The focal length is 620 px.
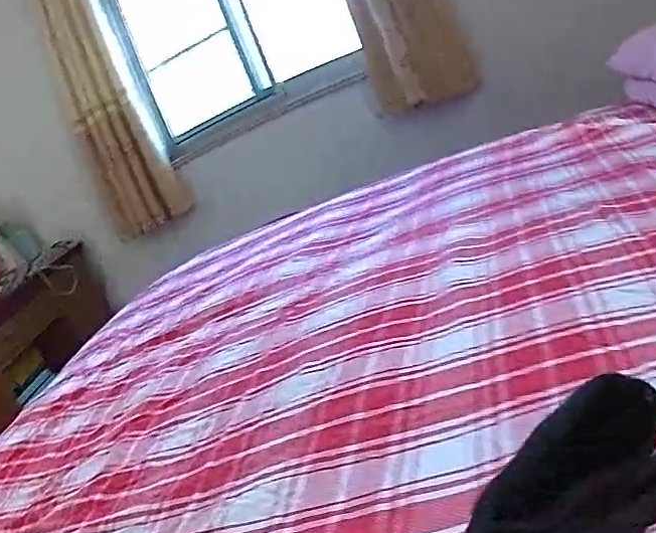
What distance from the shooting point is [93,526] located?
58.1 cm

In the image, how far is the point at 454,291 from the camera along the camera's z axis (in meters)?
0.681

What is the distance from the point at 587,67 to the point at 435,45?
0.569 meters

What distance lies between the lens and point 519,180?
1.026 m

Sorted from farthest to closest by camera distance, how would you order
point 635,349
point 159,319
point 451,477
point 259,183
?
point 259,183 → point 159,319 → point 635,349 → point 451,477

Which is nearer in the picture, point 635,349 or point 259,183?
point 635,349

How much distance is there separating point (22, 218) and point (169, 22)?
119.9 cm

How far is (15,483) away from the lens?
832 millimetres

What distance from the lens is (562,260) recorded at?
2.076ft

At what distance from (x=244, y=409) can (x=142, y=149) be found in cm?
220.0

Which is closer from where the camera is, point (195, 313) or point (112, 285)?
point (195, 313)

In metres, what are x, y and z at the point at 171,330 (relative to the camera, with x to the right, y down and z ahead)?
(-0.292, 0.104, 1.124)

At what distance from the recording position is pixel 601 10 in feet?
6.708

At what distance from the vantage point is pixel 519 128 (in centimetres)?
226.7

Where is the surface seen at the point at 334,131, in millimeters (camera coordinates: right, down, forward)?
(6, -549, 2482)

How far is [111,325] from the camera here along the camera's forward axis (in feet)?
5.119

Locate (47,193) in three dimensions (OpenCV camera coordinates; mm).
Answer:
(-1413, -436, 2878)

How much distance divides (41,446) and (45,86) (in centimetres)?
234.2

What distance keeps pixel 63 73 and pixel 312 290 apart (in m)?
2.219

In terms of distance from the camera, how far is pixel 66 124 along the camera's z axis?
2743 millimetres

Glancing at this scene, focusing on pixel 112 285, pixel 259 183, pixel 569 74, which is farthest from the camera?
pixel 112 285

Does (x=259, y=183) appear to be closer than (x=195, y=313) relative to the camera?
No

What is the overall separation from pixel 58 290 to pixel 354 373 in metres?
2.421
